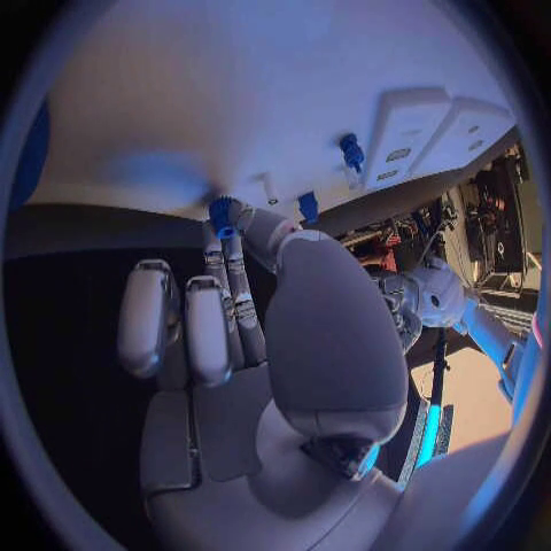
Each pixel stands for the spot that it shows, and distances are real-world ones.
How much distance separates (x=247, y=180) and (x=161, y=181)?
6.1 cm

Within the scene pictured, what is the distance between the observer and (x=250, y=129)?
65 millimetres

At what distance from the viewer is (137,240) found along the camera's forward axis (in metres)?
0.133

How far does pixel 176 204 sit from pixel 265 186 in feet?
0.232

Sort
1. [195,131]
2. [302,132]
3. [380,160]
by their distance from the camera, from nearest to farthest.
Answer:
[195,131]
[302,132]
[380,160]

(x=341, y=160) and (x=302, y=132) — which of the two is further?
(x=341, y=160)

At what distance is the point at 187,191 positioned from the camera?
94mm

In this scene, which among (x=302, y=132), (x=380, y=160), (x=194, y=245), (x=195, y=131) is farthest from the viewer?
(x=194, y=245)

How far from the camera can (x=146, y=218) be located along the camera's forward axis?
10.8cm

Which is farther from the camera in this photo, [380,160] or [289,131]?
[380,160]

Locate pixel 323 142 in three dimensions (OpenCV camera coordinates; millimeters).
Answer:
(34, -71, 86)

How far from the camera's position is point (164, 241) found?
0.166 meters

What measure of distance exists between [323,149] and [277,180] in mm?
43

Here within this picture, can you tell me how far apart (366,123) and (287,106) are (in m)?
0.057

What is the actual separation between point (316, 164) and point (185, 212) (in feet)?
0.377

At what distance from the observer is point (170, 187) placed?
3.24 inches

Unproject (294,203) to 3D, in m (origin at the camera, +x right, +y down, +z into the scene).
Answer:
(0.027, -0.068, 0.176)

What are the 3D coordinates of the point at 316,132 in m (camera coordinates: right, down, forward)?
(0.027, -0.069, 0.076)

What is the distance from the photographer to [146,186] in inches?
2.76

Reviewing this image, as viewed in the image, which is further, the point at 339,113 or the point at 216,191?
the point at 216,191

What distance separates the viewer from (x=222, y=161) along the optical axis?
3.16 inches

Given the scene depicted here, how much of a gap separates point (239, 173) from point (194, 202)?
4.2 centimetres

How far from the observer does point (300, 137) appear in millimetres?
78
